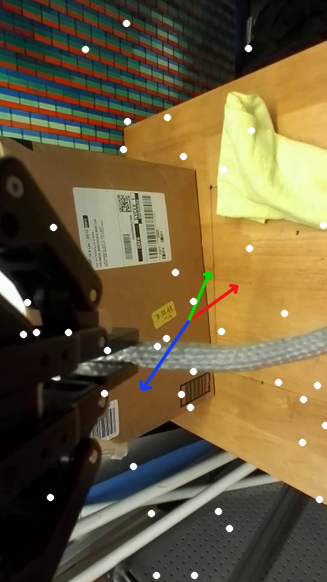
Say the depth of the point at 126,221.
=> 451 mm
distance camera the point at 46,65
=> 802 mm
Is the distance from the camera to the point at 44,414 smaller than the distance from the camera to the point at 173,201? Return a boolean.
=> true
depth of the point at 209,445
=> 1412 mm
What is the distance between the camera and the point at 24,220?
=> 88 mm
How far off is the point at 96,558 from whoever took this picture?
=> 1049 mm
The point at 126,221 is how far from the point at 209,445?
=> 1240 mm
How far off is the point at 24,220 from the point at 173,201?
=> 450 mm
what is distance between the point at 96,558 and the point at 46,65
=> 1406 mm
